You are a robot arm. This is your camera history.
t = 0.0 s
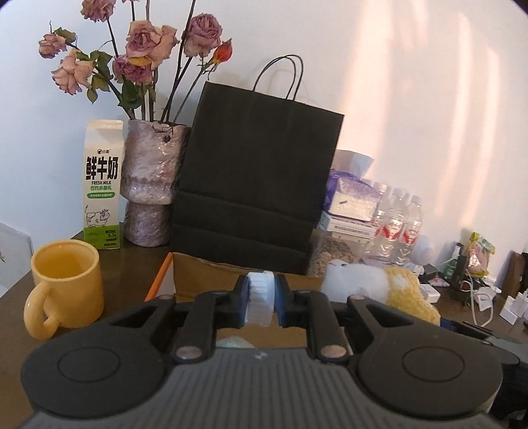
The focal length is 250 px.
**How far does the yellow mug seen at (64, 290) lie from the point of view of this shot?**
19.6 centimetres.

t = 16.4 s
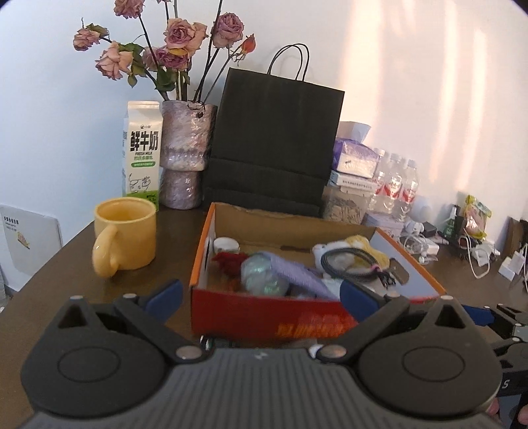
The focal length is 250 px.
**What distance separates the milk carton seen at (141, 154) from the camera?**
43.6 centimetres.

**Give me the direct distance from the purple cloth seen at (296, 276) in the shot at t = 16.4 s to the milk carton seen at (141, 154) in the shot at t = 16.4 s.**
37.5 centimetres.

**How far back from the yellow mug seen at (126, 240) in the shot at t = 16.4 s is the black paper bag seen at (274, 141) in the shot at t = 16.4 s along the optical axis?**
20.8 centimetres.

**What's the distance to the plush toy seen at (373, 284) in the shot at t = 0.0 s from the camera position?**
20.6 centimetres.

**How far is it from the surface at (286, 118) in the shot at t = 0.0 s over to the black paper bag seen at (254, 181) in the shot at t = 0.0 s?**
12.4 centimetres.

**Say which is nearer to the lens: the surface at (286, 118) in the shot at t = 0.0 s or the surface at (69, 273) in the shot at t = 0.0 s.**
The surface at (69, 273) in the shot at t = 0.0 s.

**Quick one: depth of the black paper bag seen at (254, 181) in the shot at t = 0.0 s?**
42.4 centimetres.

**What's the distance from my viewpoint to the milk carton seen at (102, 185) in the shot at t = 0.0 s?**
35.5 centimetres.

